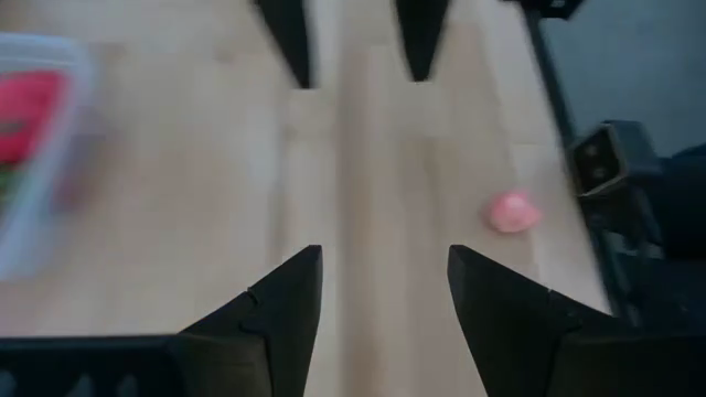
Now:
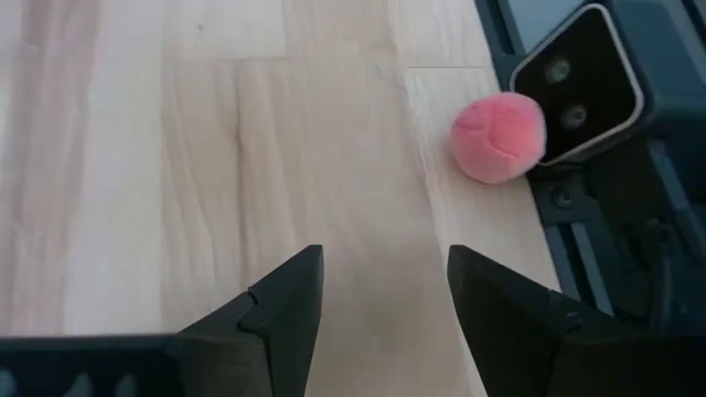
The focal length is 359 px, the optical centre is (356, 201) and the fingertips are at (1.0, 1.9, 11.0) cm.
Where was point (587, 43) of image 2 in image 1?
[604, 140]
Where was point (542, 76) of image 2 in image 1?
[584, 152]
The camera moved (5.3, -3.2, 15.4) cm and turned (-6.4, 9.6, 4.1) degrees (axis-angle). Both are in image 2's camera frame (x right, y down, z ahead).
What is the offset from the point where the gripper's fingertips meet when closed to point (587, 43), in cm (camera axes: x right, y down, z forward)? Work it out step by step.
Same point in image 1: (604, 140)
Lens distortion: small
Without the rotation = (604, 140) rotated by (6.4, -9.6, -4.1) degrees = (523, 91)
Shift in x = 523 - 587 = -64 px
Pixels from centre = 523 - 356 = 167 px
Depth = (focal length · move right - pixels from centre · move ahead) / shift = (359 · 5.3 - 167 · 15.4) / (-64) = (1902.7 - 2571.8) / (-64) = -669.1 / (-64) = 10.5 cm
Right of the camera ≈ 6.9 cm
Down from the camera ≈ -4.7 cm
Offset = (right, down, depth) - fingertips = (6.9, -4.7, 10.5) - (1.0, 1.9, 11.0) = (5.9, -6.6, -0.5) cm
Between the fingers? no
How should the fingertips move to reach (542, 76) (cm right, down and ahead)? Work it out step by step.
Same point in image 1: (584, 152)
Lens distortion: small, but the parallax is too slight for a reliable depth
Depth ≈ 12.9 cm
Right of the camera ≈ 6.8 cm
Down from the camera ≈ -4.6 cm
Offset = (right, down, depth) - fingertips = (6.8, -4.6, 12.9) - (1.0, 1.9, 11.0) = (5.8, -6.5, 1.9) cm
Between the fingers? no
